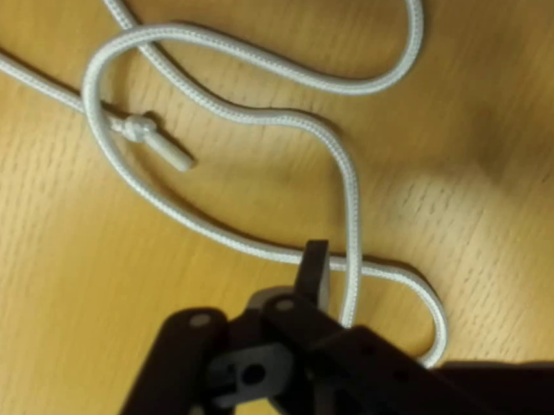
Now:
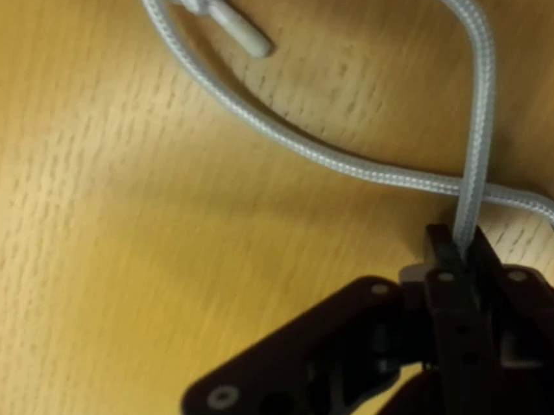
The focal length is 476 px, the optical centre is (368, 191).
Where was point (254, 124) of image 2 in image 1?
[180, 220]
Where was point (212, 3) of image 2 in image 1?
[146, 134]
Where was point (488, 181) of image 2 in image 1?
[364, 260]
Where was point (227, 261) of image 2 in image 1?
[160, 320]
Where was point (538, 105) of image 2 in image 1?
[396, 206]
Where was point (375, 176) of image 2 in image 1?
[276, 257]
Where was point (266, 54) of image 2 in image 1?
[190, 168]
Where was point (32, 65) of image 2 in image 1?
[3, 172]
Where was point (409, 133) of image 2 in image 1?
[301, 225]
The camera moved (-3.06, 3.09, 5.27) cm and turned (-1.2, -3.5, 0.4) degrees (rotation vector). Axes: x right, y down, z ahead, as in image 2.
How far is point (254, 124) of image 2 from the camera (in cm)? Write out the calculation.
In image 1: (180, 220)
Lens distortion: small
Without the rotation = (180, 220) rotated by (1.2, 3.5, -0.4) degrees = (213, 211)
Shift in y = 211 - 124 = 87 px
Pixels from centre = 211 - 191 = 20 px
Depth = (focal length * move down - pixels from centre * move ahead) / shift = (476 * 3.09 - 20 * 5.27) / 87 = (1470.84 - 105.4) / 87 = 1365.44 / 87 = 15.7 cm
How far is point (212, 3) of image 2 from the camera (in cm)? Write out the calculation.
In image 1: (146, 134)
Lens distortion: small
Without the rotation = (146, 134) rotated by (1.2, 3.5, -0.4) degrees = (180, 127)
Shift in y = 127 - 3 = 124 px
Pixels from centre = 127 - 191 = -64 px
Depth = (focal length * move down - pixels from centre * move ahead) / shift = (476 * 3.09 - (-64) * 5.27) / 124 = (1470.84 - (-337.28)) / 124 = 1808.12 / 124 = 14.6 cm
